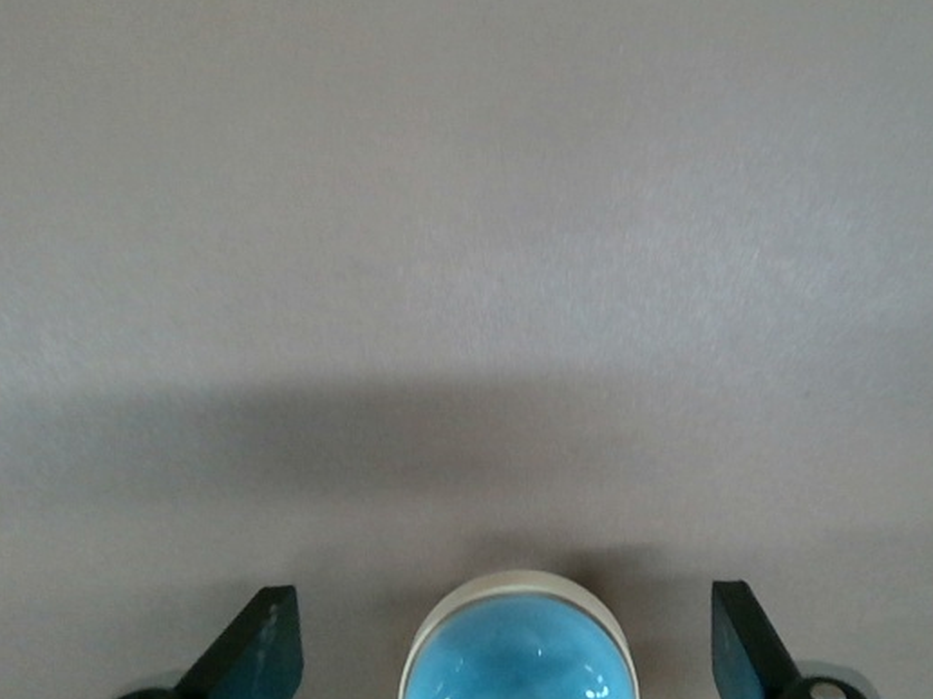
Give the straight-line distance between the glossy blue dome-shaped bell at (518, 674) and the tool tip. [cm] Roughly is fine. Format: JSON
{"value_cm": 2}
